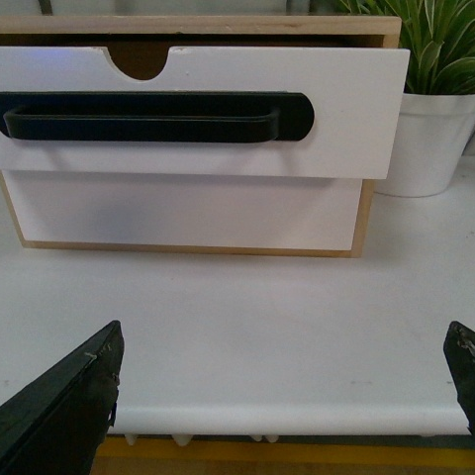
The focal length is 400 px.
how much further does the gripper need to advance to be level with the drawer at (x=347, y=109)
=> Around 0.176 m forward.
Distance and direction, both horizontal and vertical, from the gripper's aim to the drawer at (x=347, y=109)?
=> It needs 0.056 m to the right and 0.019 m up.
